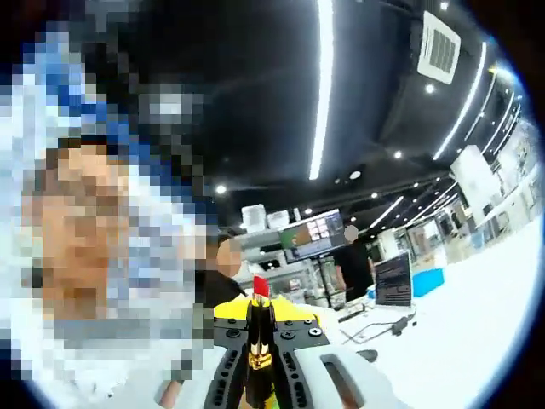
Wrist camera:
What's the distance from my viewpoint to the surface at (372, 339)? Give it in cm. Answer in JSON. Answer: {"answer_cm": 42.3}
